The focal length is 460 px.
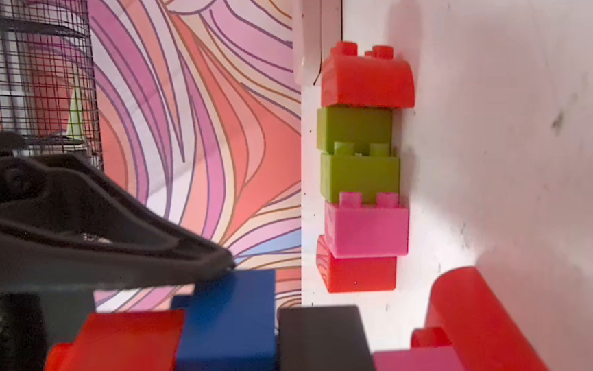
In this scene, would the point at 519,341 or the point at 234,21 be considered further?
the point at 234,21

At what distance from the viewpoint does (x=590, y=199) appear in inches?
3.13

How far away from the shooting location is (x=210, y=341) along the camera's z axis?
106 mm

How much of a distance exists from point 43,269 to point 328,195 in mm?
115

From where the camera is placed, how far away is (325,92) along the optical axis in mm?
223

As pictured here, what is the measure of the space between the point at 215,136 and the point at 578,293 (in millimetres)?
701

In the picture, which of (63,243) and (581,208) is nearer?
(581,208)

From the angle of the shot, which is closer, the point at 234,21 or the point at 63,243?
the point at 63,243

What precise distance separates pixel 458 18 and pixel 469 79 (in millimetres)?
22

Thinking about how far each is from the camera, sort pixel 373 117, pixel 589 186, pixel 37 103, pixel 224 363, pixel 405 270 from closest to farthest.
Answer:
pixel 589 186 → pixel 224 363 → pixel 405 270 → pixel 373 117 → pixel 37 103

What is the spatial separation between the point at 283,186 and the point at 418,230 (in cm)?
58.9

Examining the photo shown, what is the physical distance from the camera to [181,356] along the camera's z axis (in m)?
0.101

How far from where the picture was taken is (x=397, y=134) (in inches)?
8.62

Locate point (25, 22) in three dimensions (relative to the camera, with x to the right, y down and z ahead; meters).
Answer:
(-0.321, -0.180, 0.684)

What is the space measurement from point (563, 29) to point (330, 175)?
129mm

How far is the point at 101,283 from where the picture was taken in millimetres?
128

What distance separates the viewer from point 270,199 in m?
0.773

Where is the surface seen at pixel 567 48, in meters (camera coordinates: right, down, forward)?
(0.054, -0.026, 0.086)

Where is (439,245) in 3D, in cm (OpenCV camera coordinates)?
(5.3, 2.1, 16.3)

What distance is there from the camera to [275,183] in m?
0.770

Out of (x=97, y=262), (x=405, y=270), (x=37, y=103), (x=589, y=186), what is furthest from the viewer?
(x=37, y=103)

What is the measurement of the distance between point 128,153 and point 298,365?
698 millimetres

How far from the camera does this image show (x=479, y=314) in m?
0.113
